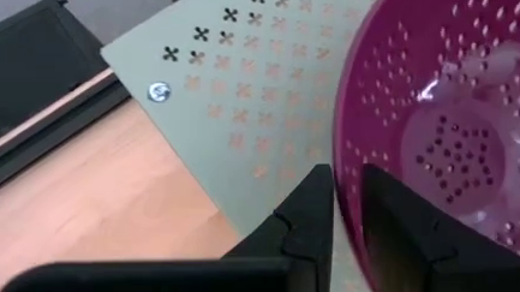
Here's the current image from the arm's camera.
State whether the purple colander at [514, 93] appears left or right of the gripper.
Right

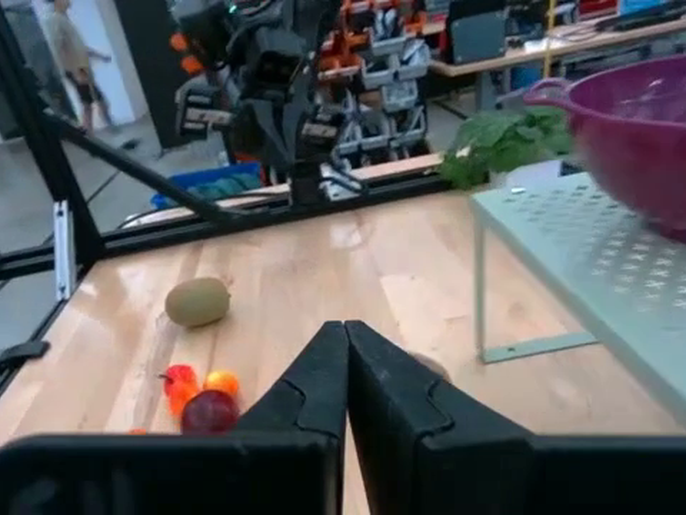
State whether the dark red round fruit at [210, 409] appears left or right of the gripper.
Left

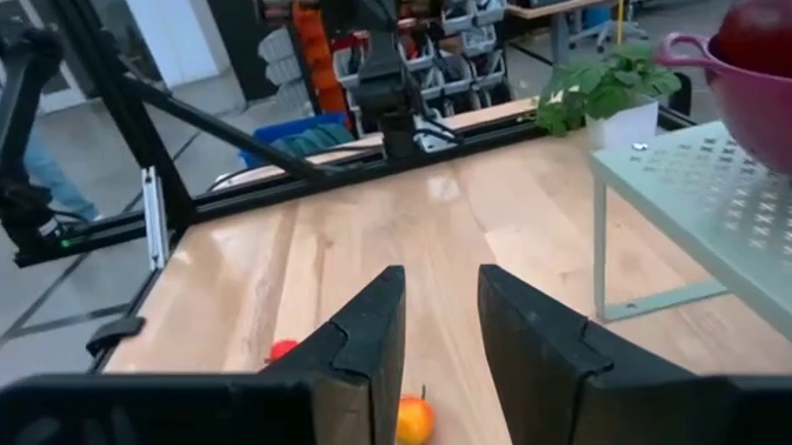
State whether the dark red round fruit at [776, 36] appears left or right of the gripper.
Right

